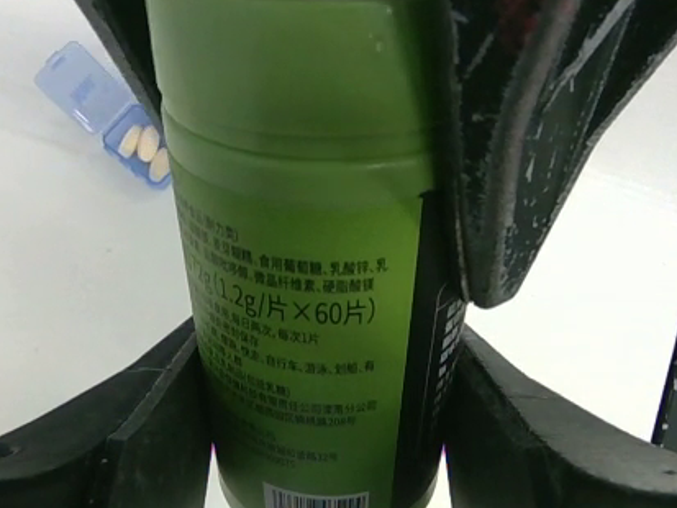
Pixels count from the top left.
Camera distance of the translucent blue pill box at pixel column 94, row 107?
The picture puts the translucent blue pill box at pixel column 94, row 107 at a depth of 31.0cm.

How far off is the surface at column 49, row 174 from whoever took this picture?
The picture puts the surface at column 49, row 174 at a depth of 33.0cm.

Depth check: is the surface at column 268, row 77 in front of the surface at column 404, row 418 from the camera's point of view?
Yes.

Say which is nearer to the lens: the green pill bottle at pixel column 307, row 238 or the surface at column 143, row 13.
Comparing the green pill bottle at pixel column 307, row 238 and the surface at column 143, row 13, the smaller distance from the camera belongs to the green pill bottle at pixel column 307, row 238.

